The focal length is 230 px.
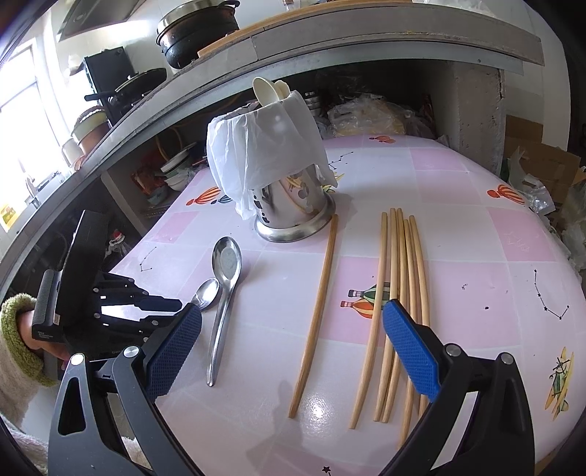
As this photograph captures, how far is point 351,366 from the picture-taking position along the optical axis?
0.157 meters

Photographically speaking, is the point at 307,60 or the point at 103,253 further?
the point at 307,60

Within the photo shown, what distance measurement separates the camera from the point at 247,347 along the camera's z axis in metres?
0.195

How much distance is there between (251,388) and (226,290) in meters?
0.119

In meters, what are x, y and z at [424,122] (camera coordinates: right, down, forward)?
(0.398, -0.354, 0.513)

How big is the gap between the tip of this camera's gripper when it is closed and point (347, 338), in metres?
0.082

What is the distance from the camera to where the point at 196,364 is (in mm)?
192

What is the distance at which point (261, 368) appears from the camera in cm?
17.6

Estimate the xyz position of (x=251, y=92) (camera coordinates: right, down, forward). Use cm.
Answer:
(-16.0, -61.2, 76.7)

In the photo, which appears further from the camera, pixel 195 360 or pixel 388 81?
pixel 388 81

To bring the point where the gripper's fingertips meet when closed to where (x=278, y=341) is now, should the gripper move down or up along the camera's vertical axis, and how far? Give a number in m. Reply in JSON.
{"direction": "down", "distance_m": 0.055}

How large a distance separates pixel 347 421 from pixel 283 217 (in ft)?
0.764

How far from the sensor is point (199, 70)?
0.355m

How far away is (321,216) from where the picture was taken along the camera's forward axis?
0.292m

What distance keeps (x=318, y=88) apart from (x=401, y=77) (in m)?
0.340

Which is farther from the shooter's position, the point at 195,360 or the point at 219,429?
the point at 195,360

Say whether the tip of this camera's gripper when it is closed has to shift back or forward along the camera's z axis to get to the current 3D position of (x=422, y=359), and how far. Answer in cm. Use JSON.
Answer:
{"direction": "back", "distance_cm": 6.3}

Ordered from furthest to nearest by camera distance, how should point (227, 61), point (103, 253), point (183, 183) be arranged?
1. point (183, 183)
2. point (227, 61)
3. point (103, 253)

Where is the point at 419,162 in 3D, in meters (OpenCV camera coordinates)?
(0.233, -0.143, 0.339)

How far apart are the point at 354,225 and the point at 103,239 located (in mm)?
266

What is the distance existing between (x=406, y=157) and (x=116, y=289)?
1.603 ft

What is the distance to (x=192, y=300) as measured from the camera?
260 millimetres

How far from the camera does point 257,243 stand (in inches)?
12.09

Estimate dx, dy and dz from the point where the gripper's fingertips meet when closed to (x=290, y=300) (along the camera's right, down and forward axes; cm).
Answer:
(-0.1, 2.3, 9.5)

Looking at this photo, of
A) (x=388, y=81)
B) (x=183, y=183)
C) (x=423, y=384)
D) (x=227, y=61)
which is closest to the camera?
(x=423, y=384)

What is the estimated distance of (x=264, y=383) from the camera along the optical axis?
165 mm

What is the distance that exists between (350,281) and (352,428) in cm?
14.1
